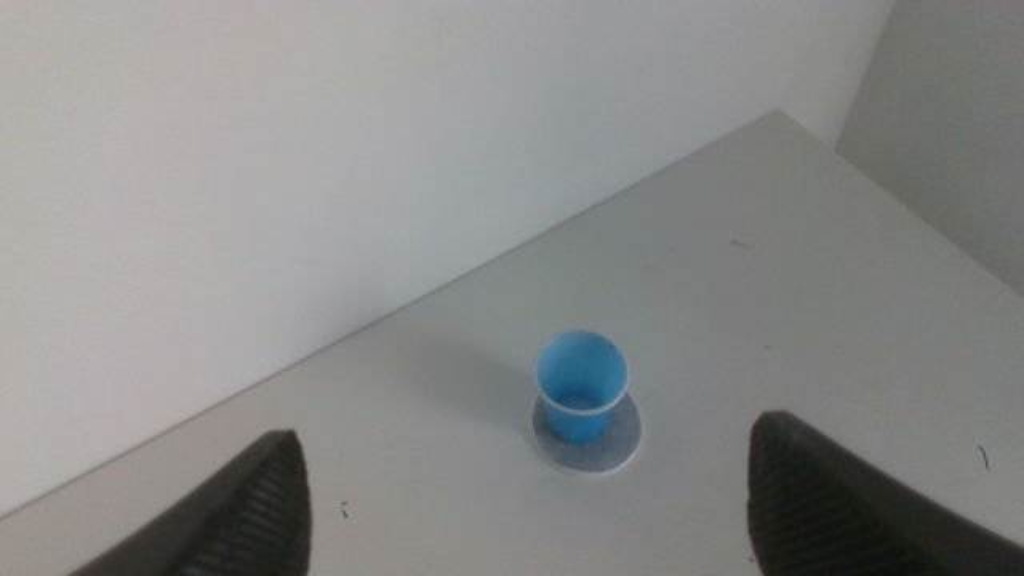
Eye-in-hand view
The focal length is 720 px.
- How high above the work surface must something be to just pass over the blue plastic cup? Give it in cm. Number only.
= 8.2
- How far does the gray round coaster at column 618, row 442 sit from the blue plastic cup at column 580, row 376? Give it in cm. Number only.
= 6.2
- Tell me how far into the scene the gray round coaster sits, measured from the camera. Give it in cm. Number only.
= 58.0
